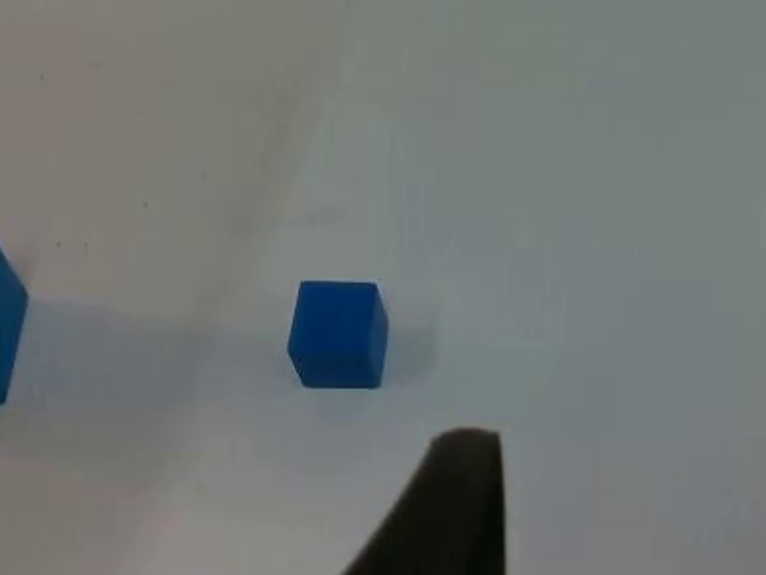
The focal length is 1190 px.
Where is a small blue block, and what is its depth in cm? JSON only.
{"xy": [336, 336], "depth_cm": 35.9}
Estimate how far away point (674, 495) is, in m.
0.349
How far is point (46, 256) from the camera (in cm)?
41.0
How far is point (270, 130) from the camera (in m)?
0.444
